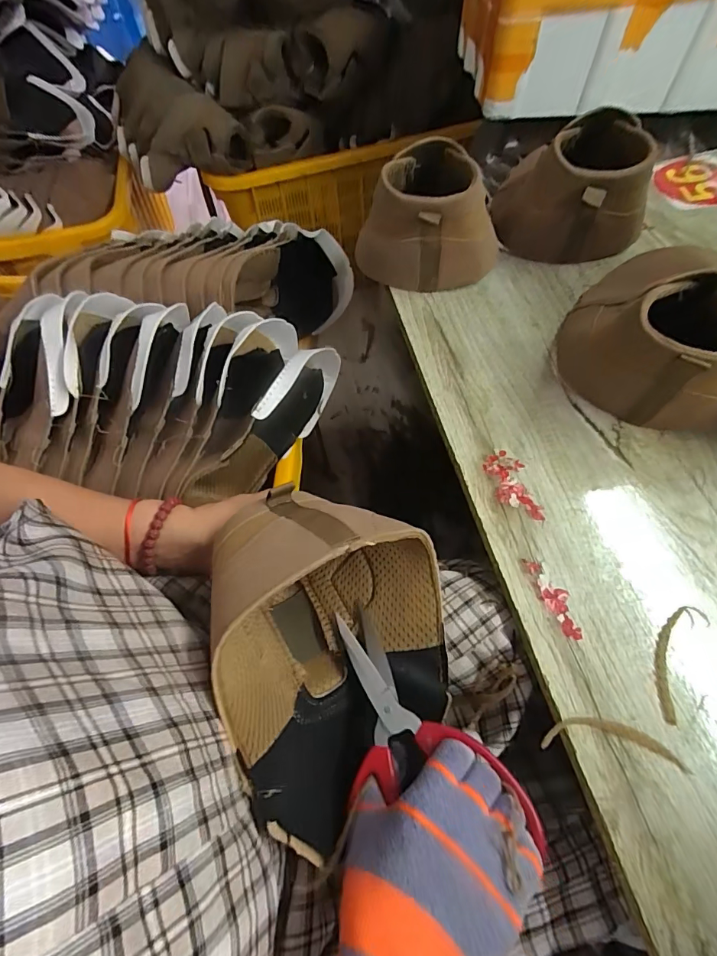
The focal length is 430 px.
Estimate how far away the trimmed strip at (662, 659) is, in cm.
31.2
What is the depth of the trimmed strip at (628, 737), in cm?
29.2
